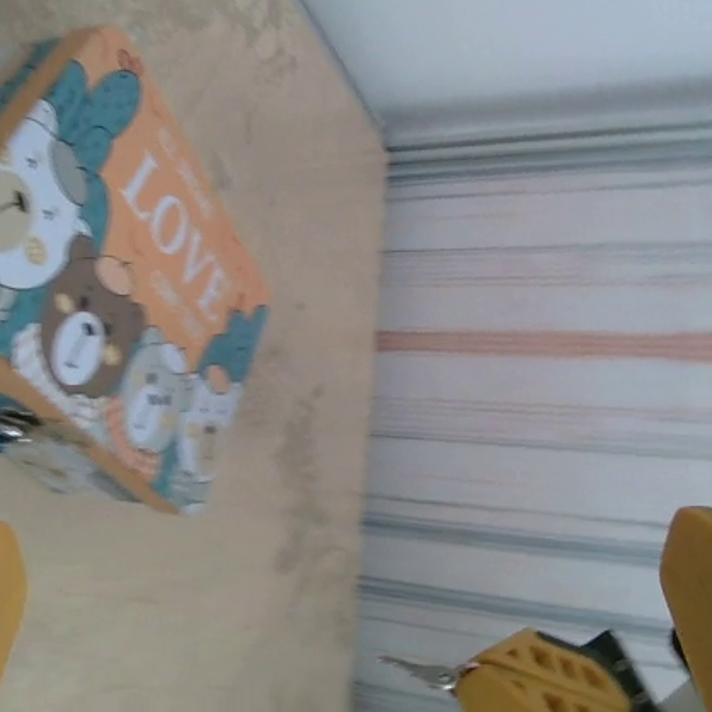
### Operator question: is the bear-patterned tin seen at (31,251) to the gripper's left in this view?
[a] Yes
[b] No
[a]

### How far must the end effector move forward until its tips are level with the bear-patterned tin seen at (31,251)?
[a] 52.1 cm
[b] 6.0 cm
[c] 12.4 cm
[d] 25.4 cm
[c]

